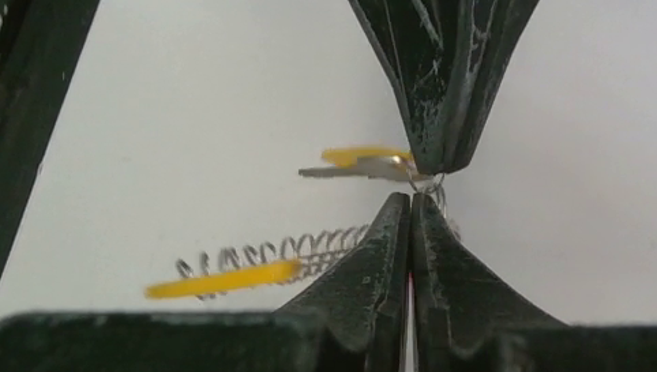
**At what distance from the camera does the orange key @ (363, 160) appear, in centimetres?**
41.3 cm.

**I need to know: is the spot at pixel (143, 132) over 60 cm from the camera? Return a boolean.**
False

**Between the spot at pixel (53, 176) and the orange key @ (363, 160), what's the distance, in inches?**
7.3 in.

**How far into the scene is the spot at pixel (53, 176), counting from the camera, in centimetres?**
34.4 cm.

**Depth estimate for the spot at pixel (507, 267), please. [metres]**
0.466 m.

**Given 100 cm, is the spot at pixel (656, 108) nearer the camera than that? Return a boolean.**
True

